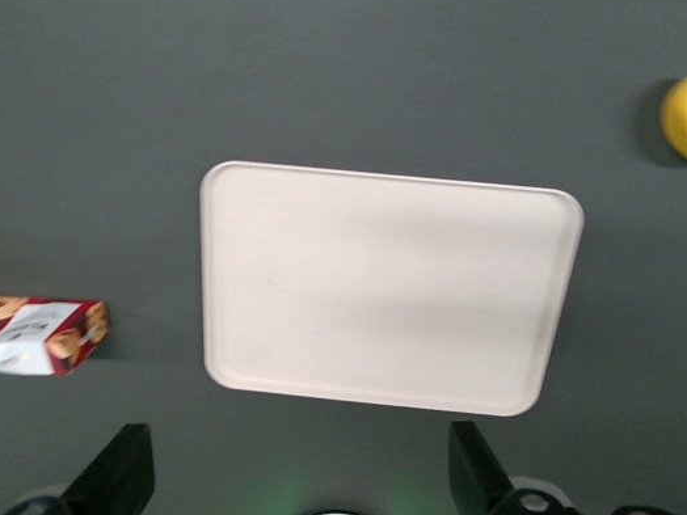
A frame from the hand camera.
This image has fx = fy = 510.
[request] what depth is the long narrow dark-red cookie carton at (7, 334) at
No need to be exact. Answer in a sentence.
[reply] The distance between the lens and the long narrow dark-red cookie carton at (7, 334) is 0.52 m.
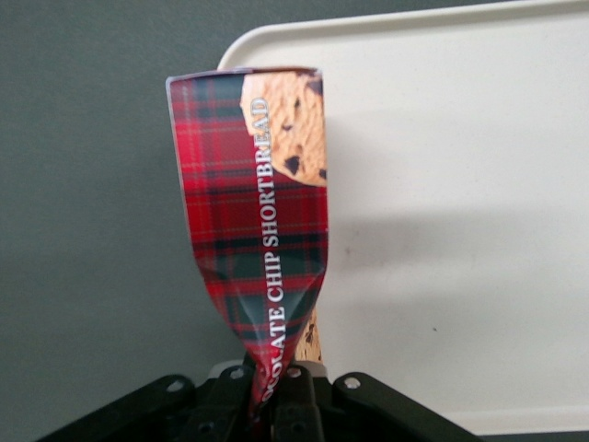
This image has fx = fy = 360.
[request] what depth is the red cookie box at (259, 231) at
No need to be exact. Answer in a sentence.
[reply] The distance between the lens and the red cookie box at (259, 231) is 0.10 m.
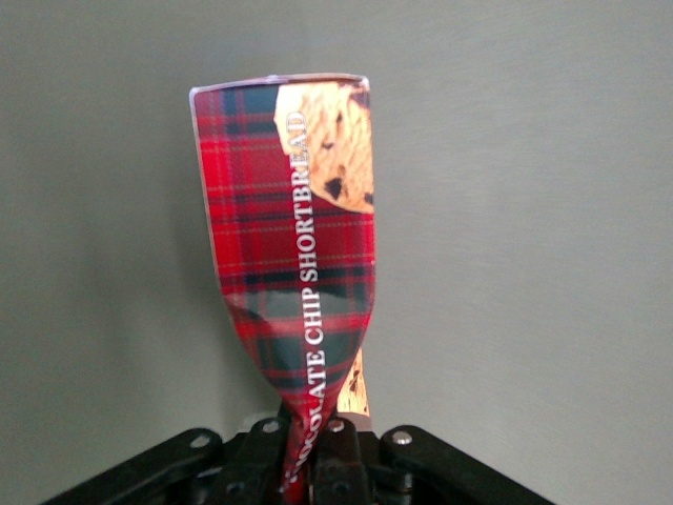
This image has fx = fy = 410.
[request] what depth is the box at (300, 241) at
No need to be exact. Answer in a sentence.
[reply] The distance between the lens and the box at (300, 241) is 0.10 m.
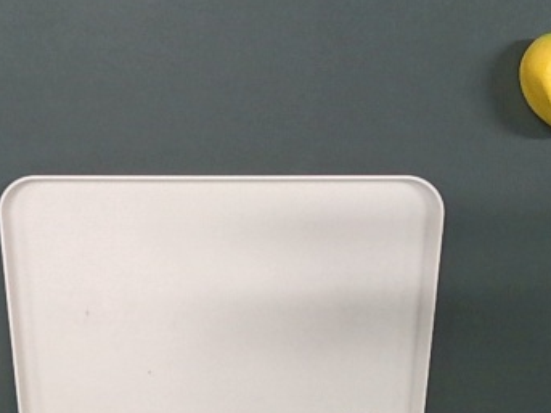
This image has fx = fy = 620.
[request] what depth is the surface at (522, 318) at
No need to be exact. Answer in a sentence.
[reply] The distance between the lens and the surface at (522, 318) is 0.58 m.
